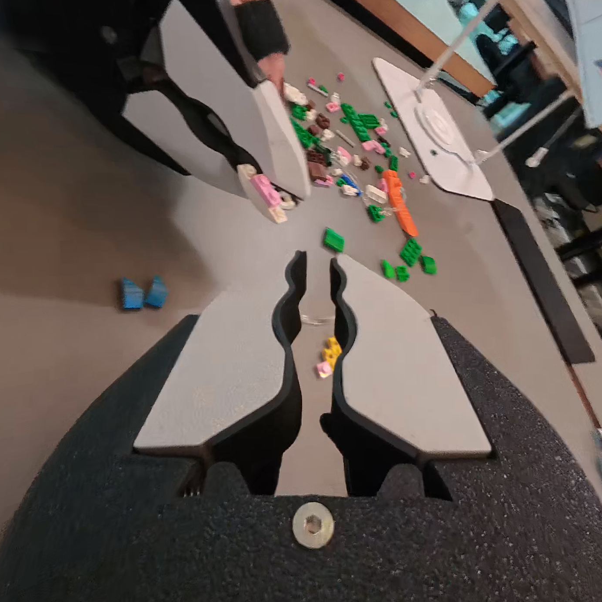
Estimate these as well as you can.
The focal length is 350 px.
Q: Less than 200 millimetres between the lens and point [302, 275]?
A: yes
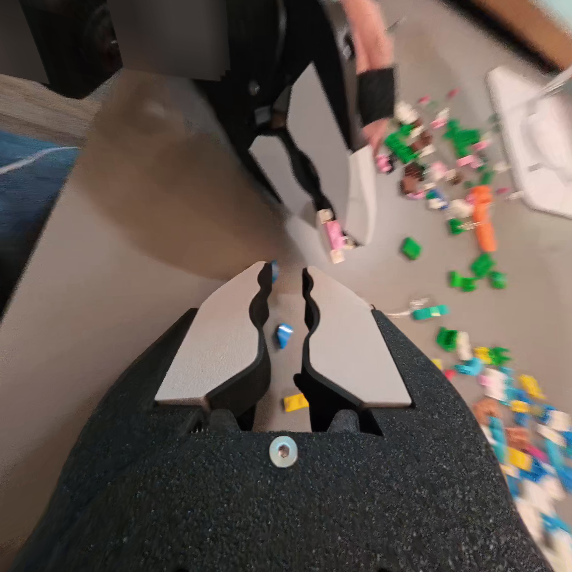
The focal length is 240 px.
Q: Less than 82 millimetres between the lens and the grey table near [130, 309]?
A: no
